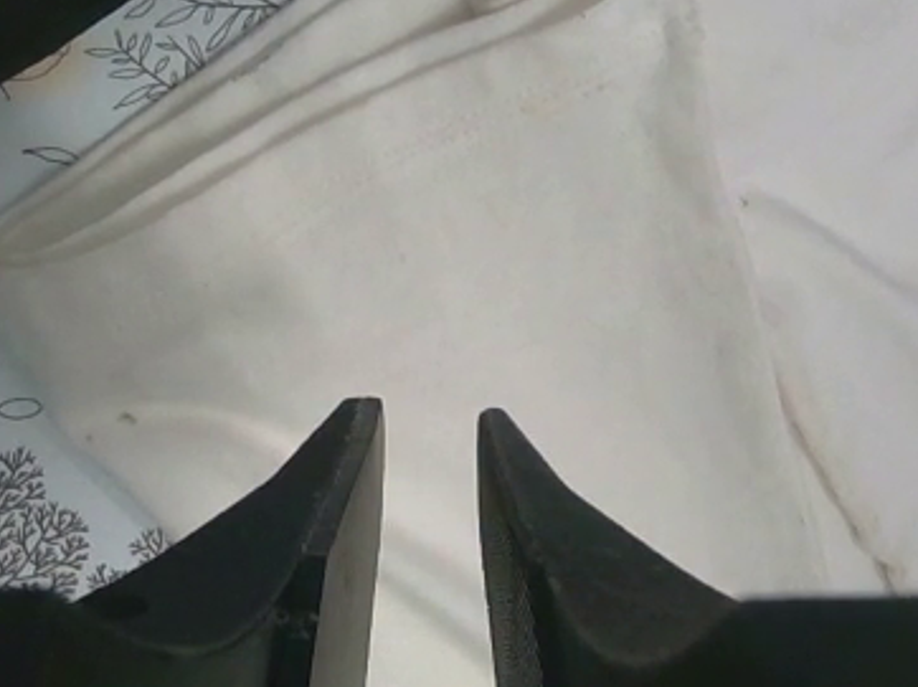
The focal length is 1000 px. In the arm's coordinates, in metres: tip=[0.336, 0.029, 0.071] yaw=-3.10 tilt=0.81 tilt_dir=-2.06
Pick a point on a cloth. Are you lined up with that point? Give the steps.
Cloth: at (584, 160)
Going straight down, the gripper lands at: (299, 352)
Error right in the picture ≈ 0.064 m
Error up in the picture ≈ 0.035 m
Picture right, in the arm's axes = (cos(yaw), sin(yaw)) = (cos(-3.10), sin(-3.10)) = (-0.999, -0.042)
Picture up, in the arm's axes = (-sin(yaw), cos(yaw)) = (0.042, -0.999)
Move = error right × picture right + error up × picture up = 0.064 × (-0.999, -0.042) + 0.035 × (0.042, -0.999) = (-0.062, -0.038) m
Target = tip + move = (0.336, 0.029) + (-0.062, -0.038) = (0.274, -0.009) m
Length of the move = √((-0.062)² + (-0.038)²) = 0.073 m
Lined up (within 0.02 m)? 0.073 ≥ 0.02, so no
